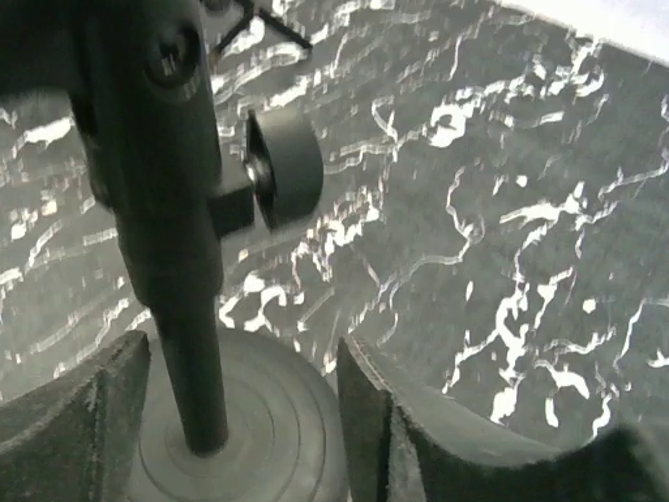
- Which one is less deep in the scene, the spot at pixel (393,110) or the spot at pixel (163,58)?
- the spot at pixel (163,58)
- How far are the spot at pixel (493,404) and the spot at pixel (502,189) from each other in centimeters?
- 14 centimeters
- At what distance from the camera does the spot at pixel (168,421) appear in centimeters?
- 21 centimeters
- Give me the range from the camera to the spot at pixel (493,404). In centimeters, please.
- 25 centimeters
- Which of the two, the spot at pixel (108,321) or the spot at pixel (446,230), is further from the camera?
- the spot at pixel (446,230)
- How far from the camera would you say the spot at pixel (502,189) is in centimeters?
- 34 centimeters
